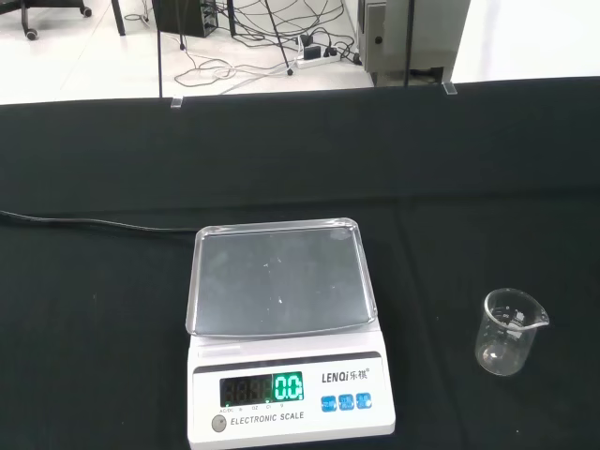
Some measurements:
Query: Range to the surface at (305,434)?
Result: ~51.8 centimeters
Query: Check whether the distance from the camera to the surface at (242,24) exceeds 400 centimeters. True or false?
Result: false
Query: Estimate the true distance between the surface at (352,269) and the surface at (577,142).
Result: ~52.5 centimeters
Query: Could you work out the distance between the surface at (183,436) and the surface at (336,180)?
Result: ~43.0 centimeters
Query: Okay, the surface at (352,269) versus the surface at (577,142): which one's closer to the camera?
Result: the surface at (352,269)
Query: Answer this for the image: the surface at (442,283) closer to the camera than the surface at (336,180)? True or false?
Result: true
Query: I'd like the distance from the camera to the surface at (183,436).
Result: ~53.6 centimeters
